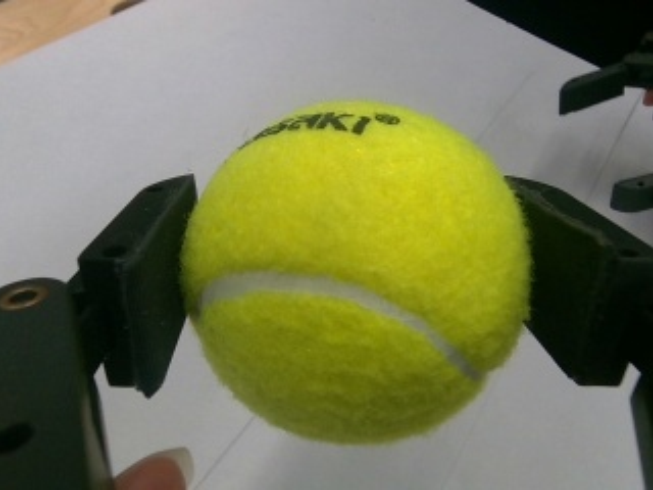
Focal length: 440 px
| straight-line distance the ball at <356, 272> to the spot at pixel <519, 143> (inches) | 14 |
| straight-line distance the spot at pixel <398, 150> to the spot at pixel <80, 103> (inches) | 12 |
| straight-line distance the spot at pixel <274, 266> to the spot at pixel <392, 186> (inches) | 1 |
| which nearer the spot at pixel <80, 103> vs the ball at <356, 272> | ball at <356, 272> |
